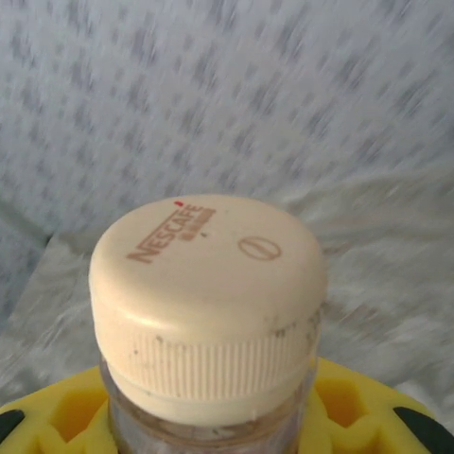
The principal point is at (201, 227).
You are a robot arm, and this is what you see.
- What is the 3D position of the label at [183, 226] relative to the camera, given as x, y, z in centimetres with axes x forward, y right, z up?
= [6.4, -0.3, 0.0]
